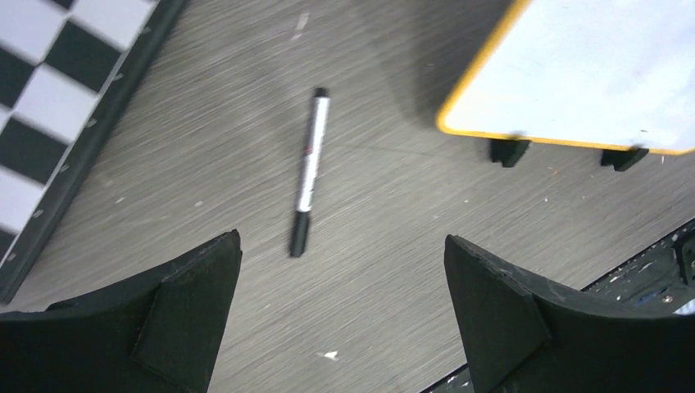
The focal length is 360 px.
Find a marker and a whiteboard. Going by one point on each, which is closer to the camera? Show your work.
Marker: at (320, 112), depth ≈ 28.2 cm
Whiteboard: at (578, 79), depth ≈ 25.2 cm
Compare the depths: 25.2 < 28.2
Answer: whiteboard
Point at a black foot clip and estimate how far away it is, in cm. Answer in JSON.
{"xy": [619, 159], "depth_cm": 35.9}
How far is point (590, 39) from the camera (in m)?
0.221
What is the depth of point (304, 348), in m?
0.331
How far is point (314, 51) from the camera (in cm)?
27.8
